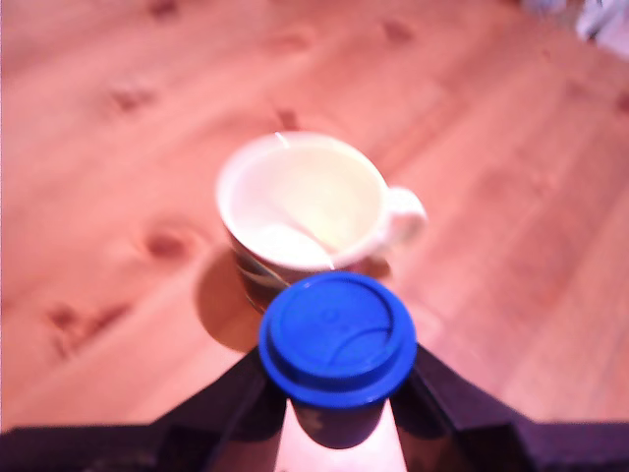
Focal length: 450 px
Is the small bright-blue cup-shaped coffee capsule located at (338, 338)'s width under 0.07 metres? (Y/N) Y
